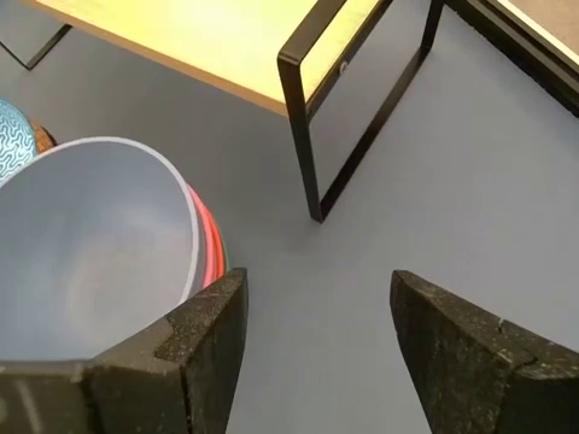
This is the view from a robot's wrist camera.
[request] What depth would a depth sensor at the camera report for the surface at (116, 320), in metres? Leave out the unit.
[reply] 0.258
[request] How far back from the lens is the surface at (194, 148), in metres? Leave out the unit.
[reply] 0.382
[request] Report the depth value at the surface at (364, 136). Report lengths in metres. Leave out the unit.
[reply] 0.355
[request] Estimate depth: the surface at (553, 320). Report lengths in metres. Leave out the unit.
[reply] 0.270
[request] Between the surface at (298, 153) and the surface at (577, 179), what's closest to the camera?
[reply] surface at (298, 153)
